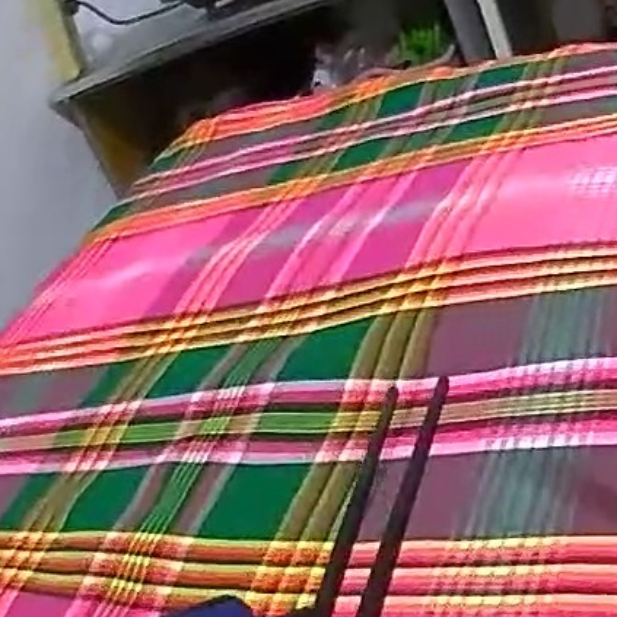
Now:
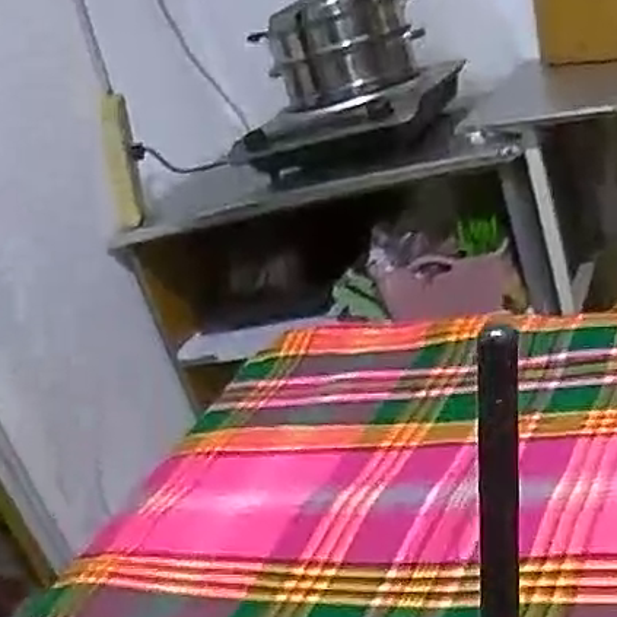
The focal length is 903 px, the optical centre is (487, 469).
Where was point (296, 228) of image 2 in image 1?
[240, 61]
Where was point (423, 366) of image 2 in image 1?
[326, 128]
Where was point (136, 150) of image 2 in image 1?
[70, 5]
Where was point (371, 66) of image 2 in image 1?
out of view
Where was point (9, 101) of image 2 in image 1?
out of view
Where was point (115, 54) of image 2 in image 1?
out of view
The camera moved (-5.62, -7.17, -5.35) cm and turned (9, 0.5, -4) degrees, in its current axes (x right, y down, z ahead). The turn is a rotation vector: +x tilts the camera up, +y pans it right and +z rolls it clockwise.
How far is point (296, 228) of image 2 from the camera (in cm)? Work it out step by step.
Match in image 1: (240, 61)
Lens distortion: too large to triangulate
Depth by eye ≈ 154.2 cm
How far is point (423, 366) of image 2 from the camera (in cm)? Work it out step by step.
Match in image 1: (326, 128)
Lens distortion: too large to triangulate
Depth by eye ≈ 66.3 cm
